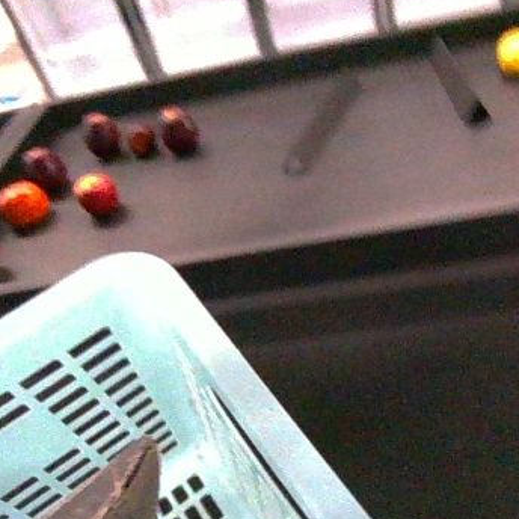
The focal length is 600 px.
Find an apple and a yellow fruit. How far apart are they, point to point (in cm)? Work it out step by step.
Apple: at (95, 190), depth ≈ 106.9 cm
Yellow fruit: at (515, 47), depth ≈ 115.8 cm
Offset across the image ≈ 83.4 cm
Depth offset = 115.8 − 106.9 = 8.9 cm
Straight-line distance = √(offset across the image² + depth offset²) = √(83.4² + 8.9²) = 83.9 cm
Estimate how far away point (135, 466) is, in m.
0.092
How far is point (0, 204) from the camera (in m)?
1.112
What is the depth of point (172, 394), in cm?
39.8
